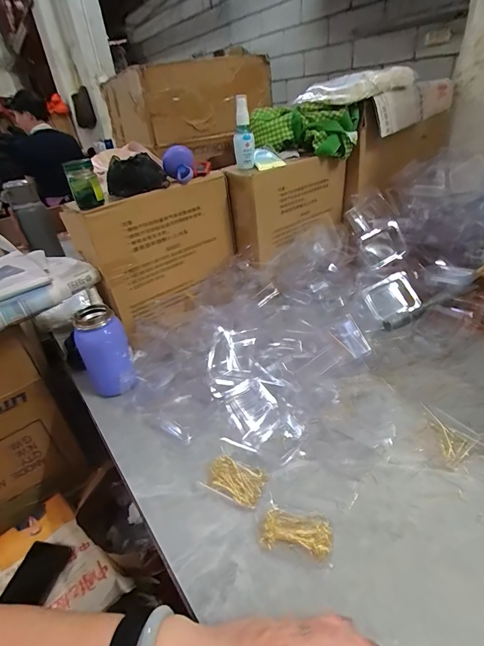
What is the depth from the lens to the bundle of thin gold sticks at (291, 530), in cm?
36.0
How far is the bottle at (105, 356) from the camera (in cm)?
55.0
